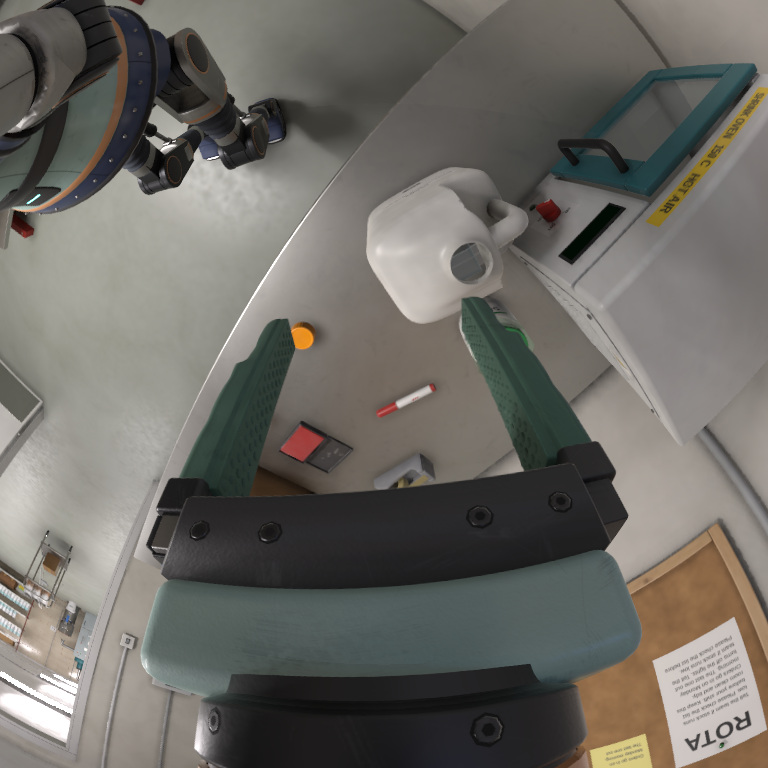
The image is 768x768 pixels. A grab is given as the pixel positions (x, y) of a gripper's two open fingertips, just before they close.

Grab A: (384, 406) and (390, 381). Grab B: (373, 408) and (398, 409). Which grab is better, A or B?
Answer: B

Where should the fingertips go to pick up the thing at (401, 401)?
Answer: [[389, 394], [420, 403]]

